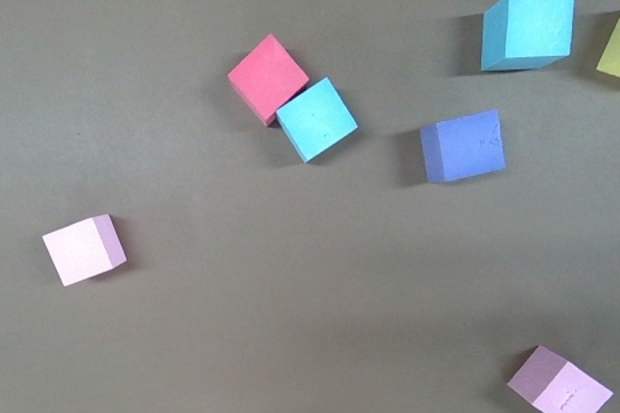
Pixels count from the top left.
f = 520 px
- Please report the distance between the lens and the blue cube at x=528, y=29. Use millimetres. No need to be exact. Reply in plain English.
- Seen from the camera, the blue cube at x=528, y=29 lies at a depth of 494 mm.
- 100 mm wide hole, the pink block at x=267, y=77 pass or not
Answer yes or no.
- Yes
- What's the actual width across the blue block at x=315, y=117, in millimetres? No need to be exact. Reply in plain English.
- Side to side, the width of the blue block at x=315, y=117 is about 62 mm.
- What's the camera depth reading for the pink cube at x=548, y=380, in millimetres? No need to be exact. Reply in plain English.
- The depth of the pink cube at x=548, y=380 is 557 mm.
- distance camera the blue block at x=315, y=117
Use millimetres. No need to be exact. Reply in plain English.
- Measured from the camera, the blue block at x=315, y=117 is 520 mm away.
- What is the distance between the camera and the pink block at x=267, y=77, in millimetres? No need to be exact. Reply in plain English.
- The picture puts the pink block at x=267, y=77 at a depth of 516 mm.
